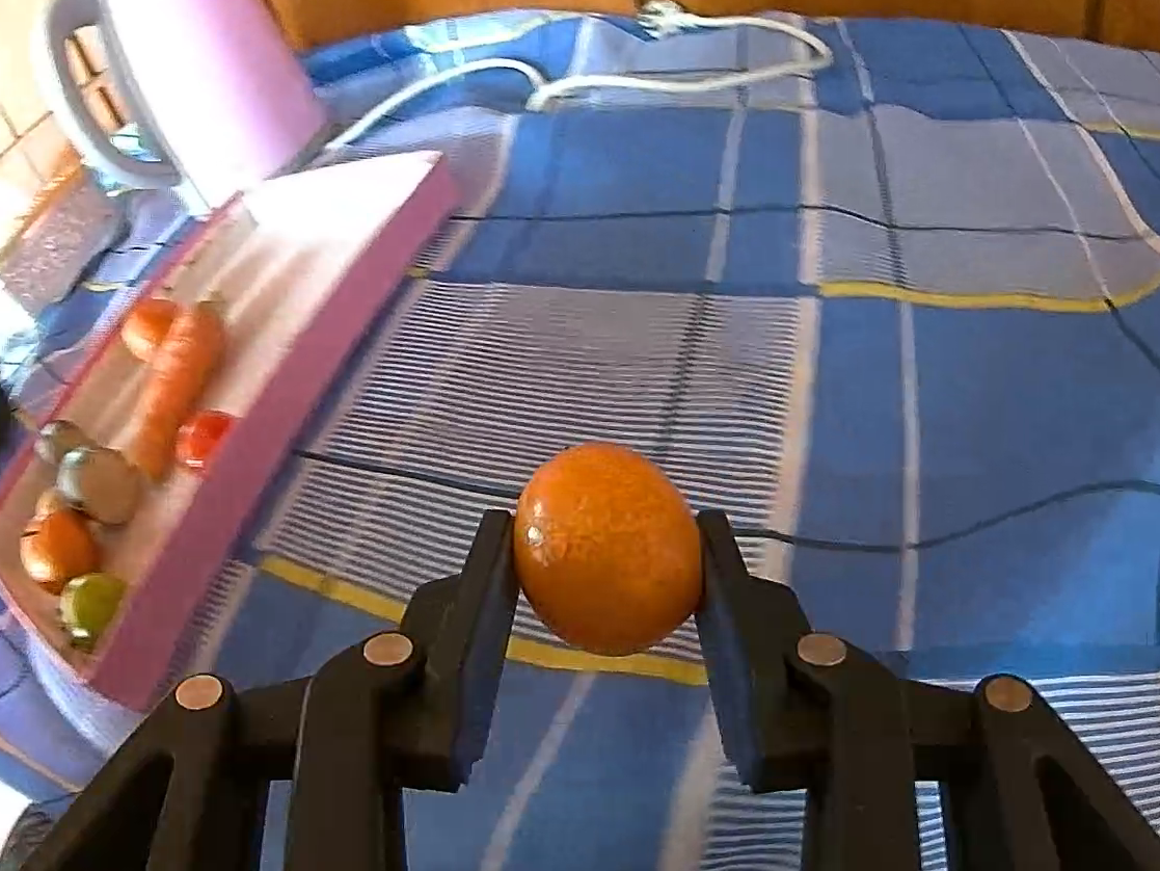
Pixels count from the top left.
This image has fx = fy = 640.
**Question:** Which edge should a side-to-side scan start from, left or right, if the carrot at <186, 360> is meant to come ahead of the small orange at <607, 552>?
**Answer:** left

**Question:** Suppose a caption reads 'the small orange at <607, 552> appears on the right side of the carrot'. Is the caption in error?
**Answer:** no

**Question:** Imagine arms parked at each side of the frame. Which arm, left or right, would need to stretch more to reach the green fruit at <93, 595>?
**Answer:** right

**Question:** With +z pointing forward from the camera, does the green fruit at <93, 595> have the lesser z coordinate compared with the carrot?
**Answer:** yes

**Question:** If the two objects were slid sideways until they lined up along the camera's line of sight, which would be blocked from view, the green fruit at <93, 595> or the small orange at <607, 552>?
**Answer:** the green fruit

